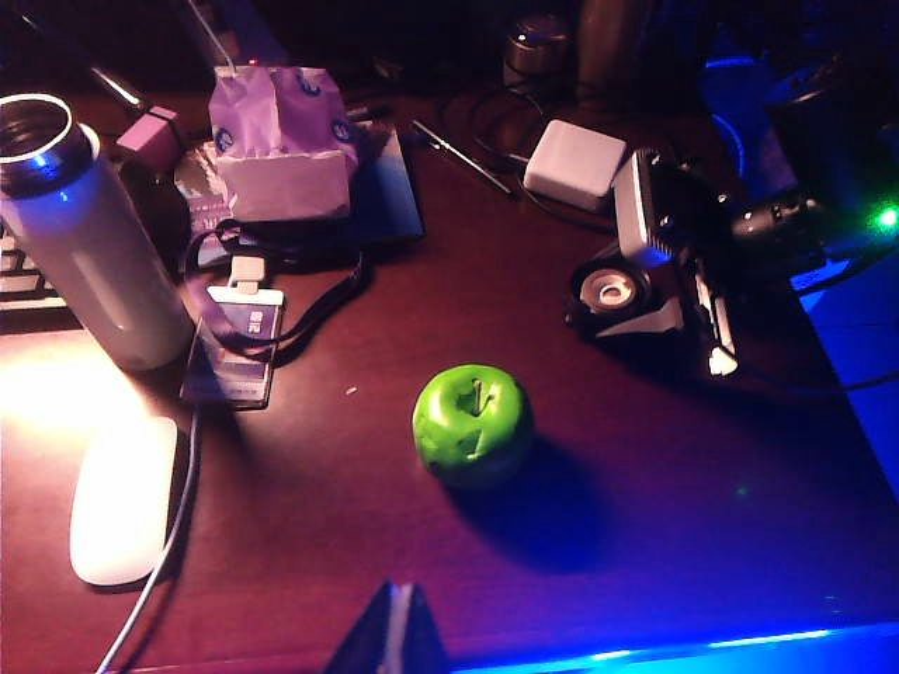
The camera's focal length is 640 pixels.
remaining TCP advance to the white mouse: 243 millimetres
end effector tip to the apple distance: 304 millimetres
end effector lateral offset to the white mouse: 213 millimetres to the left
